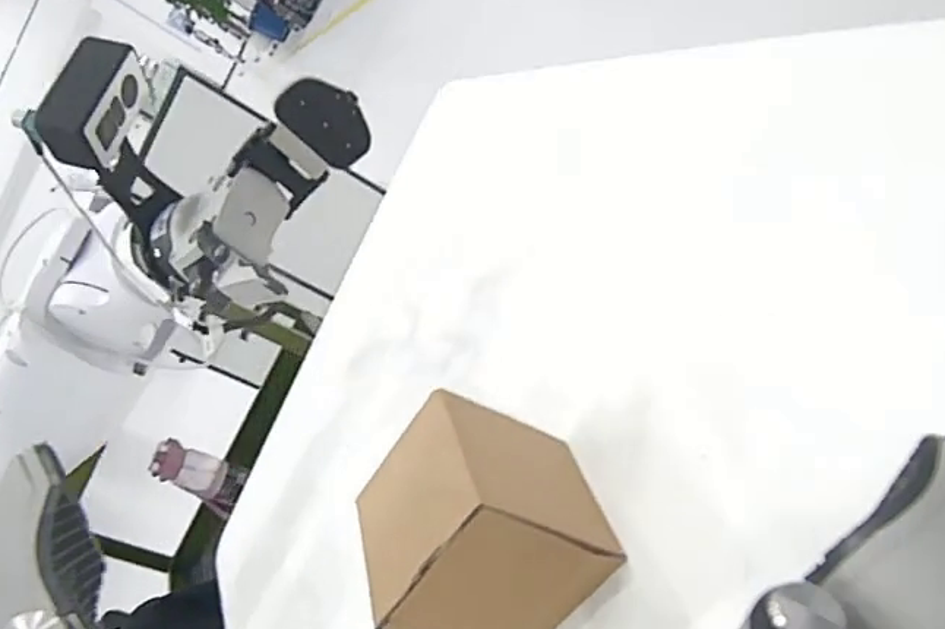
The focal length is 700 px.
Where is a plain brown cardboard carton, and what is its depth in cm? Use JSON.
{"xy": [486, 537], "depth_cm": 28.1}
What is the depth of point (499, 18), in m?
2.51
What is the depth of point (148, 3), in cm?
581.7
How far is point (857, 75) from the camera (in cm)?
28.6
